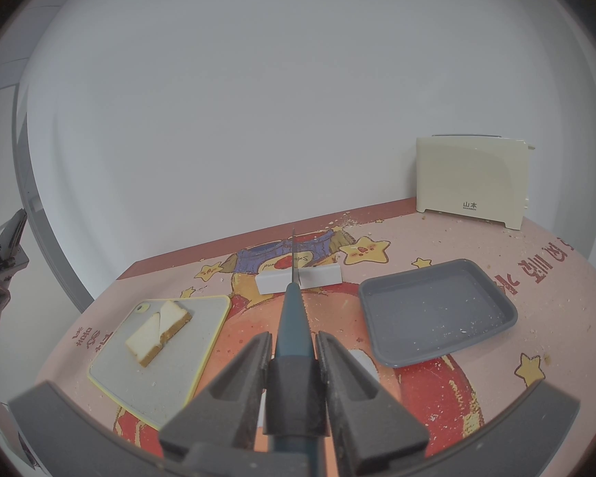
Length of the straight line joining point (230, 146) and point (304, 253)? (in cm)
31.1 cm

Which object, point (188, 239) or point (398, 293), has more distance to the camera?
point (188, 239)

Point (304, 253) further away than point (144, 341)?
yes

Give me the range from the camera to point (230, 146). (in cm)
38.3 cm

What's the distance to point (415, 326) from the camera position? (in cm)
13.7 cm

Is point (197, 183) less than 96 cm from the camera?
yes

